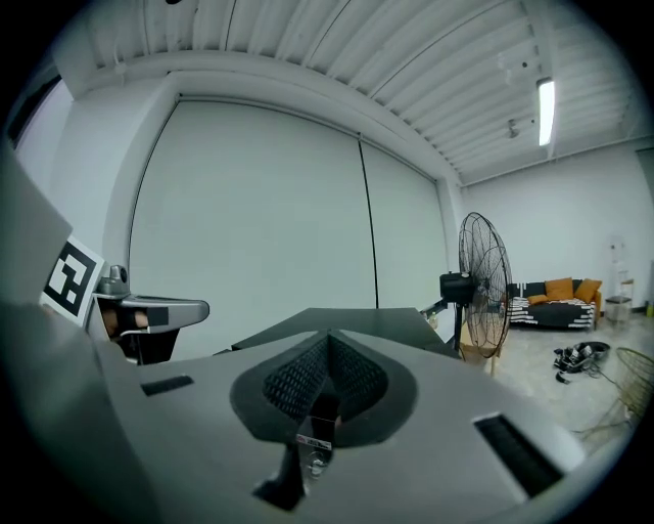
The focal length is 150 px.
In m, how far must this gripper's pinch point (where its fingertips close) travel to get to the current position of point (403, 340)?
0.23

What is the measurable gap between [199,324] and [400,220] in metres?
1.91

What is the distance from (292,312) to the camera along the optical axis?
3.076ft

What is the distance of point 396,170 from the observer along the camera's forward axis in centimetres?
172.6

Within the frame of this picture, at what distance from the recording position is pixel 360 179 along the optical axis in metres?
1.36

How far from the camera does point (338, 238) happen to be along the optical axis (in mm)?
1164

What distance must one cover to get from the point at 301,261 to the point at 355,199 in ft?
2.38

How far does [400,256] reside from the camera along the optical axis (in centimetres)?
150.8

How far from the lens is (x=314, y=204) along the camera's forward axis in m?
1.10

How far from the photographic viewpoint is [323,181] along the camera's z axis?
115.9 cm

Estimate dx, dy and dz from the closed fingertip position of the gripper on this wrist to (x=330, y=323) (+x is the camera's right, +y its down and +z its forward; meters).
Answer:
(0.009, 0.126, 0.280)

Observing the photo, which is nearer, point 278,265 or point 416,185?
point 278,265

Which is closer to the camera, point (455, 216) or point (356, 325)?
point (356, 325)

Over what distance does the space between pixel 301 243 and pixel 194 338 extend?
2.892 feet

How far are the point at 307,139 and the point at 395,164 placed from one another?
1224 mm

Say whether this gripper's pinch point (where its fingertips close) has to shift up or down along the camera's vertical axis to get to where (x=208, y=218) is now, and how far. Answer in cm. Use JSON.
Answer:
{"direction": "up", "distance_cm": 27.0}

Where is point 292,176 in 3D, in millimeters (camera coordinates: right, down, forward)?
(-270, -575, 1037)

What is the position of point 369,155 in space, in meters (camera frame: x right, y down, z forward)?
(0.432, -1.104, 1.498)

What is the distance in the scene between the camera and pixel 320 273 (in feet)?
3.48

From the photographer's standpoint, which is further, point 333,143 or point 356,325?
point 333,143

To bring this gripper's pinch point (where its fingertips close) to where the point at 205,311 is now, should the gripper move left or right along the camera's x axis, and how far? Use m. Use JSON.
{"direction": "left", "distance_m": 0.138}

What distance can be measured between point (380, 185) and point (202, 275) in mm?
1696

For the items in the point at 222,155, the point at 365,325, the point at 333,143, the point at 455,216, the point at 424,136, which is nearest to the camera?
the point at 365,325

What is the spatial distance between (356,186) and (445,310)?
7.369 feet

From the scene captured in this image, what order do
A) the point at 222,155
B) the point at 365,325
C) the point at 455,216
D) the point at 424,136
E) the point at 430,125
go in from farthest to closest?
the point at 455,216
the point at 424,136
the point at 430,125
the point at 222,155
the point at 365,325

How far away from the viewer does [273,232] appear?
936mm

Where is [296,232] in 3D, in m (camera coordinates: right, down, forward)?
(-0.220, -0.153, 1.011)
